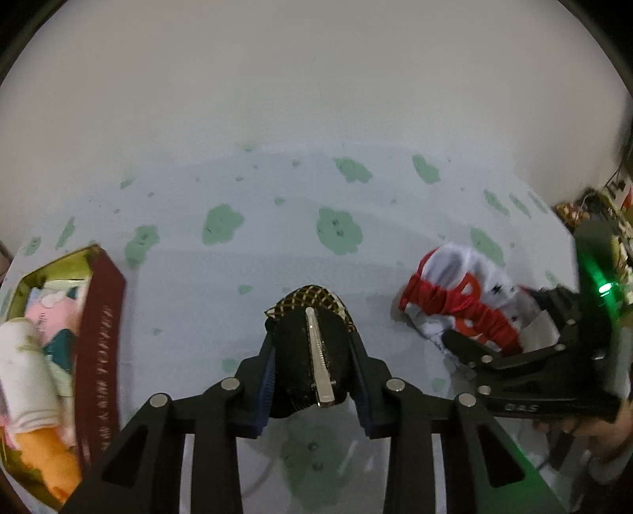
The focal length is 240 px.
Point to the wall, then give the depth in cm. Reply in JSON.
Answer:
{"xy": [317, 79], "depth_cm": 25.1}

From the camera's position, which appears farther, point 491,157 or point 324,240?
point 491,157

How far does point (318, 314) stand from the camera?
110 mm

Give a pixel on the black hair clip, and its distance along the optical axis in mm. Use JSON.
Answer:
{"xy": [313, 356], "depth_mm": 92}

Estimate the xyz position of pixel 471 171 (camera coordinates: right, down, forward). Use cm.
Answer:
(28.0, -17.8, 33.5)

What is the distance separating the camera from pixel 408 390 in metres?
0.07

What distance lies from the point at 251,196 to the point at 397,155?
0.745 feet

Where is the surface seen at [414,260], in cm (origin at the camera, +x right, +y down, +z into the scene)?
(9.5, -1.0, 21.3)

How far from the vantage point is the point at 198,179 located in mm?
276

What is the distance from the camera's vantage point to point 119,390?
129mm

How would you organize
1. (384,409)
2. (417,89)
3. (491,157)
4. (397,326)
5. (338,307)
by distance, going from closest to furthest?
1. (384,409)
2. (338,307)
3. (397,326)
4. (417,89)
5. (491,157)

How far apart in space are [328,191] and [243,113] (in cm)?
16.9

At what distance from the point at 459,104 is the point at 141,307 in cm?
52.2

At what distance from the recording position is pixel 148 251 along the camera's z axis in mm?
209

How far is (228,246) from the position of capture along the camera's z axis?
215 mm

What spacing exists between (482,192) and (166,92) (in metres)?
0.48

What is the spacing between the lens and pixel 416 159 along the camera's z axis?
325 mm

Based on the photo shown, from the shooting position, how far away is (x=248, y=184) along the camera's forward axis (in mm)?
269

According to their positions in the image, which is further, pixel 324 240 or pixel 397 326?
pixel 324 240
